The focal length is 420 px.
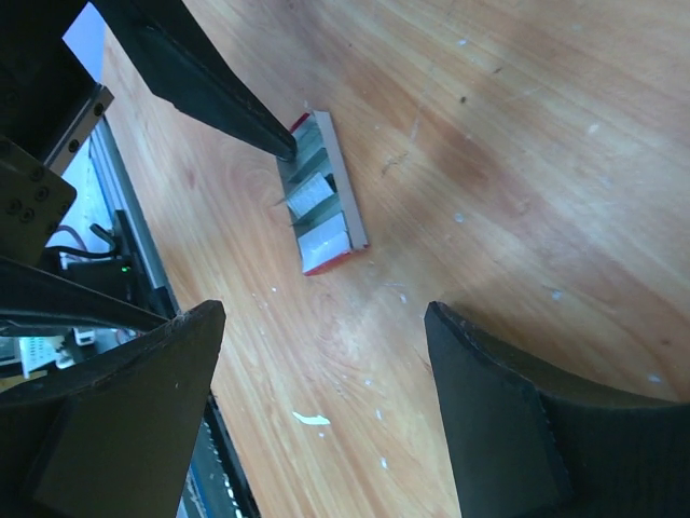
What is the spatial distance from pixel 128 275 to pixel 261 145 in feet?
1.118

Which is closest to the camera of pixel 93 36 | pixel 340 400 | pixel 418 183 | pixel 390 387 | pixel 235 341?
pixel 418 183

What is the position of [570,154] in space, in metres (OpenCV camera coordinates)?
(0.062, -0.027, 0.112)

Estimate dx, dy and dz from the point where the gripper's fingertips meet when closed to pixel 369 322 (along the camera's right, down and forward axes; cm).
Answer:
(1.8, 0.9, 3.2)

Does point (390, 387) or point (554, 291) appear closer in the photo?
point (554, 291)

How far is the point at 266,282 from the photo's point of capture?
9.78 inches

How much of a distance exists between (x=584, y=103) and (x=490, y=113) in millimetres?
28

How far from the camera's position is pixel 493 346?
0.100 metres

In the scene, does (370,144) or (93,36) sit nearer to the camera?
(370,144)

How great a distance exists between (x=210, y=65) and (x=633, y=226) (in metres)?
0.148

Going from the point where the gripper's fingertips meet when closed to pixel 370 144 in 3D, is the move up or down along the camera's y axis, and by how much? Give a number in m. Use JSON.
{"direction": "up", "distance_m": 0.065}

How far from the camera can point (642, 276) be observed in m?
0.102

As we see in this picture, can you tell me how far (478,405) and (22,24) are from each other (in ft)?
0.577

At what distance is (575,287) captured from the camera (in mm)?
114

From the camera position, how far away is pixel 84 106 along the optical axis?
0.591ft

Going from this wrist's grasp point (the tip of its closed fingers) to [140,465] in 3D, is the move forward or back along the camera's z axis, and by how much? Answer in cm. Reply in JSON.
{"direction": "back", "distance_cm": 5.9}

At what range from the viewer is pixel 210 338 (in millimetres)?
137

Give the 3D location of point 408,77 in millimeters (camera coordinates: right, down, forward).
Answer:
(24, -66, 154)

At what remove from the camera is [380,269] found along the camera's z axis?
0.173m

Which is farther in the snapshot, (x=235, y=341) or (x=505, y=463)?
(x=235, y=341)

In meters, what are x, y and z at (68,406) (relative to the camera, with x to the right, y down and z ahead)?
(-0.043, 0.024, 0.066)

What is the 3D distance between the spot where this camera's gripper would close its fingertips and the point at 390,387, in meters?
0.051

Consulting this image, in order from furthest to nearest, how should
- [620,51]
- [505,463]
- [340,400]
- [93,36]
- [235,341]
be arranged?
[93,36]
[235,341]
[340,400]
[620,51]
[505,463]

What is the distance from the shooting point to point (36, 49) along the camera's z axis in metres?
0.140

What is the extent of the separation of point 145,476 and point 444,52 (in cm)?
14.9

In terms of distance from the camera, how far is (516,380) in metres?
0.080

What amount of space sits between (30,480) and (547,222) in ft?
0.414
